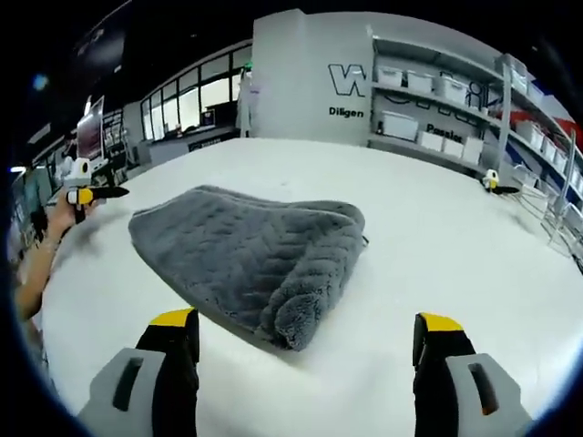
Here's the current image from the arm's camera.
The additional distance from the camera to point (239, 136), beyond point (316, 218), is 2.29 m.
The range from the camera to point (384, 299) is 0.17 m.
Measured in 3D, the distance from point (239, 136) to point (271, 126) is 0.50 m.
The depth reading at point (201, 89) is 3.14 m.
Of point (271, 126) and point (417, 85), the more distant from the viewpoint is point (271, 126).
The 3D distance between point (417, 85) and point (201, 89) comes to 4.31 m.
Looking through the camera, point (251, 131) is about 2.56 m away.
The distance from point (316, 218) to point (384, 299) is 0.11 m.
